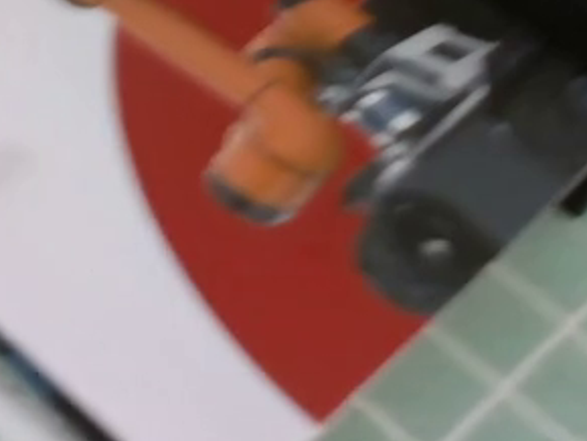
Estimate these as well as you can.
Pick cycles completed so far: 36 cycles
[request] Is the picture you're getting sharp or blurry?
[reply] It is blurry, with soft edges on the objects throughout.
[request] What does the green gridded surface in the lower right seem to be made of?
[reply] It looks like it is made of square tiles with pale grout lines between them.
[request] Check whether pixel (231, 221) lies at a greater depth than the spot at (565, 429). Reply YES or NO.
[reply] NO
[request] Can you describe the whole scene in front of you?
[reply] I see orange and dark grey mechanical equipment, including a rounded orange part and a dark round piece, in front of a red and white surface. Pale green tiles with light lines fill the lower right corner. The whole view appears tilted.
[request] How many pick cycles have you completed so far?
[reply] I have completed 36 pick cycles so far.
